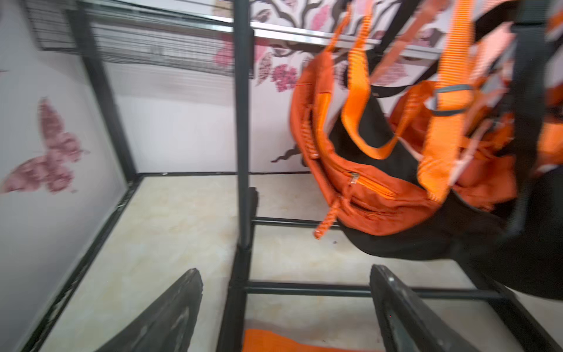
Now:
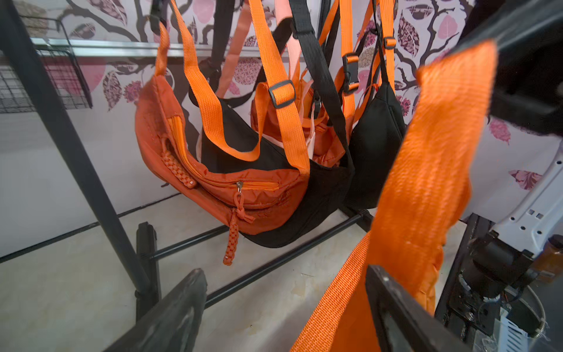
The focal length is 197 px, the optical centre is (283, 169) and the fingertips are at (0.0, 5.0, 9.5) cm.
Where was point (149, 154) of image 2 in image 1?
[294, 117]
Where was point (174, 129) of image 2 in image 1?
[320, 103]
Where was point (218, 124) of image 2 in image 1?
[358, 110]
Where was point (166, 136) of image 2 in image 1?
[311, 107]
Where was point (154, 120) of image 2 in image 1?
[308, 90]
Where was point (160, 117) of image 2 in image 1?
[313, 89]
